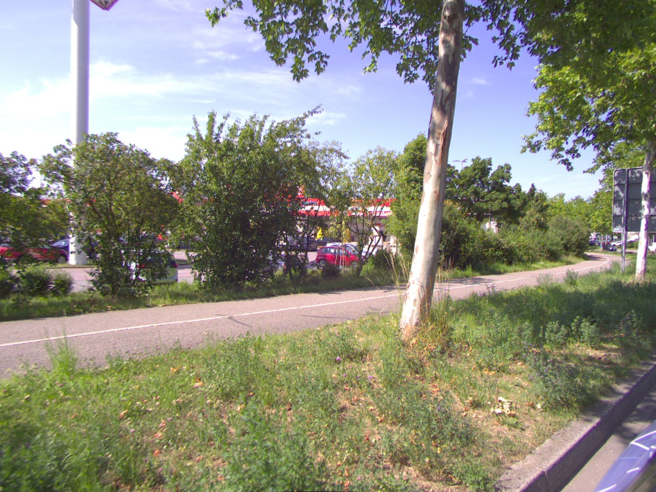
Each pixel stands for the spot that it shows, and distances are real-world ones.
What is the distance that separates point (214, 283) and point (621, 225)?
20904 mm

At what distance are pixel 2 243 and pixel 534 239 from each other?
2830 centimetres

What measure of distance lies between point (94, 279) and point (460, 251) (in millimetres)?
15403

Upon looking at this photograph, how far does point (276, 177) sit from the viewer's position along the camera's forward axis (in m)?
12.4

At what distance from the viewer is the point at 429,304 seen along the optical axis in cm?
948

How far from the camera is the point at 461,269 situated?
1875 centimetres

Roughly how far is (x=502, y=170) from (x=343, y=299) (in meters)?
28.6

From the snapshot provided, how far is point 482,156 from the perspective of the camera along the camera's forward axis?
121ft

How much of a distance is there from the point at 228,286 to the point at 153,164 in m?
3.66

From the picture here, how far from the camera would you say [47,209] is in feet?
26.7

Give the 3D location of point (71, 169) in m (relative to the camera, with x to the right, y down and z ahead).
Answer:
(-5.81, -1.67, 9.03)

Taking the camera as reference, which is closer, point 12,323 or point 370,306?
point 12,323

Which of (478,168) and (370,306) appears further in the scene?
(478,168)

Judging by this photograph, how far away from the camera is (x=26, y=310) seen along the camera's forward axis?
289 inches

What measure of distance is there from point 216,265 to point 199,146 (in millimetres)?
3416

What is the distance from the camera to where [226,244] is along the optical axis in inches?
443

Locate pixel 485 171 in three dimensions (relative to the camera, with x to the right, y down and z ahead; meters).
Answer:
(13.19, -6.04, 34.54)

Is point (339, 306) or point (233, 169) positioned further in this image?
point (233, 169)

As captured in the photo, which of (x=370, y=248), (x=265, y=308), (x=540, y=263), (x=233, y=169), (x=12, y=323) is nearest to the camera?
(x=12, y=323)

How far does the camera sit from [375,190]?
1471 centimetres

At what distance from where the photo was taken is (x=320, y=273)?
1417 cm

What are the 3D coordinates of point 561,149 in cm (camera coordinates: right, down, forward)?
(1043, -414, 1845)

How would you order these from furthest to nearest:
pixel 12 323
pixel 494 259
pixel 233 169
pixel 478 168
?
pixel 478 168
pixel 494 259
pixel 233 169
pixel 12 323
